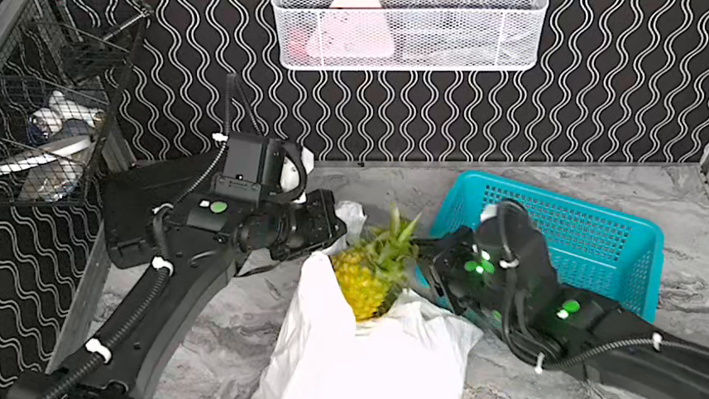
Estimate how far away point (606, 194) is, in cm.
119.1
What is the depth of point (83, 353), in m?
0.473
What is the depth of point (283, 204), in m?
0.723
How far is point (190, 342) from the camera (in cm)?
98.5
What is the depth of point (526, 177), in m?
1.216
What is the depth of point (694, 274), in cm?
107.4
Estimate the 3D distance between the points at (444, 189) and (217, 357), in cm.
50.6
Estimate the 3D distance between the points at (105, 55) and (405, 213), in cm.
56.8
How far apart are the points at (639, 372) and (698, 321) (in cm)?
55.0
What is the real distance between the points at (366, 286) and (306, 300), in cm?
8.5
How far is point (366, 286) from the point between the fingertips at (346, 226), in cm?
9.2
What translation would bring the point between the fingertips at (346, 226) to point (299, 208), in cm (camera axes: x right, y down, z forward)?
-4.9, -2.1, -10.9
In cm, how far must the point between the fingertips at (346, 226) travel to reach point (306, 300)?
13.1
